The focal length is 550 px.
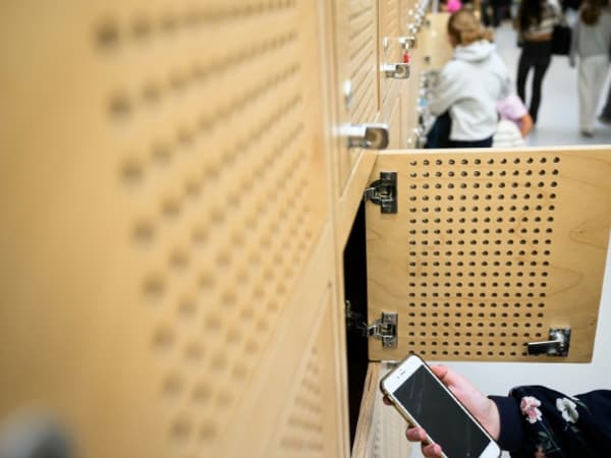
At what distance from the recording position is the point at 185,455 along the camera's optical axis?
0.99 feet

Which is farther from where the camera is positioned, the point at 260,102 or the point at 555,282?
the point at 555,282

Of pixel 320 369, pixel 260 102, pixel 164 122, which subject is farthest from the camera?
pixel 320 369

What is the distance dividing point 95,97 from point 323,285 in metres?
0.43

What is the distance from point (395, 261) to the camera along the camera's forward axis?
3.78 feet

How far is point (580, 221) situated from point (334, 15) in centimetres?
73

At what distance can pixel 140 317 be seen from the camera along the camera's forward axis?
253mm

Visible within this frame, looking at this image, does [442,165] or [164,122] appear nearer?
[164,122]

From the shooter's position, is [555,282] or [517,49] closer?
[555,282]

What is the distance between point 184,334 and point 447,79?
306 cm

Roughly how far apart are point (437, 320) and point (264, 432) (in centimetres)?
83

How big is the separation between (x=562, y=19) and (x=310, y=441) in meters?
6.00

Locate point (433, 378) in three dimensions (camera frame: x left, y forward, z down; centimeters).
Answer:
(-26, 110, 30)

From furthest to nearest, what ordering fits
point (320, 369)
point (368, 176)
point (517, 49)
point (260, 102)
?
point (517, 49), point (368, 176), point (320, 369), point (260, 102)

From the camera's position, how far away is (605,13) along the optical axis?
4.95m

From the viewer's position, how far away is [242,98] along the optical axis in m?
0.36

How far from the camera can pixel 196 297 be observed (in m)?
0.31

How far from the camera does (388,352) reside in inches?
49.0

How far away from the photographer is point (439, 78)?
3.19 metres

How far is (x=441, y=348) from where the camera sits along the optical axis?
1226 mm

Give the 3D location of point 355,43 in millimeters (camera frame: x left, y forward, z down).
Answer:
(-71, 773, -260)

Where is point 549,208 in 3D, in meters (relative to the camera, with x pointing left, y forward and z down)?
(-0.49, 1.08, -0.04)

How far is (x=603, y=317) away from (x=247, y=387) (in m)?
2.91
